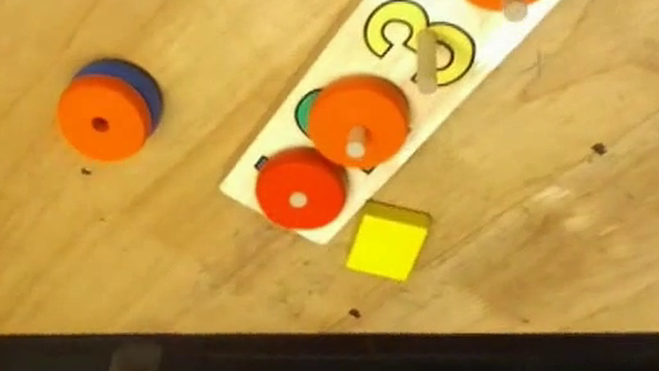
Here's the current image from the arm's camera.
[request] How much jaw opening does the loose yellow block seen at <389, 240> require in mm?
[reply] approx. 29 mm
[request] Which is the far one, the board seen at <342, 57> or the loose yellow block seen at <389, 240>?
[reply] the loose yellow block
